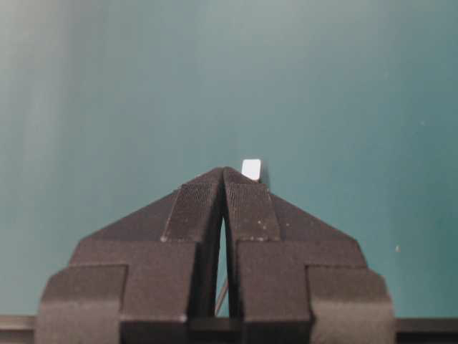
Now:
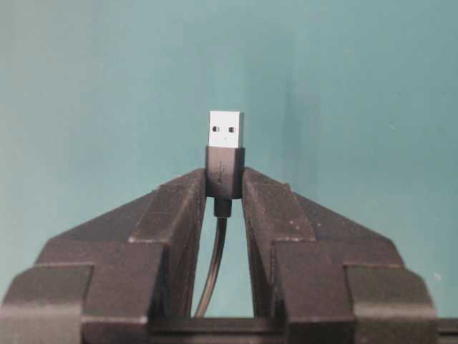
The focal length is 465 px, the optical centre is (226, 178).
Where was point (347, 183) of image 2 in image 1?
[319, 180]
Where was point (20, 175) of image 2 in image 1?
[100, 182]
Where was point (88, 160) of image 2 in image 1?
[144, 170]
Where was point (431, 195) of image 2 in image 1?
[379, 186]
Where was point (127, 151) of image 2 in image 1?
[170, 164]
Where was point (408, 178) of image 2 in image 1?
[361, 174]
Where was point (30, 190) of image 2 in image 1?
[105, 191]
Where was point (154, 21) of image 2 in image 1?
[188, 88]
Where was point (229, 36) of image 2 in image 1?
[233, 94]
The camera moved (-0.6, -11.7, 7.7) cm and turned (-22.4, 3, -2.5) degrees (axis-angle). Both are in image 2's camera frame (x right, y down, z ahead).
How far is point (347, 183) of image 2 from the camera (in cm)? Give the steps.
Same point in image 1: (319, 180)
Lens distortion: small
With the camera's turn undone = (319, 180) rotated by (22.4, -3, 2.5) degrees = (304, -6)
Disparity in y = -6 - 183 = -189 px
Pixels from centre = -6 - 178 = -184 px
Depth = (focal length * move down - pixels from centre * move ahead) / disparity = (465 * (-11.7) - (-184) * 7.7) / (-189) = (-5440.5 - (-1416.8)) / (-189) = -4023.7 / (-189) = 21.3 cm
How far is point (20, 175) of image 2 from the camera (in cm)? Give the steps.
Same point in image 1: (100, 182)
Lens distortion: small
With the camera's turn undone = (100, 182) rotated by (22.4, -3, 2.5) degrees = (66, -17)
Disparity in y = -17 - 175 = -192 px
Pixels from centre = -17 - 178 = -195 px
Depth = (focal length * move down - pixels from centre * move ahead) / disparity = (465 * (-11.7) - (-195) * 7.7) / (-192) = (-5440.5 - (-1501.5)) / (-192) = -3939 / (-192) = 20.5 cm
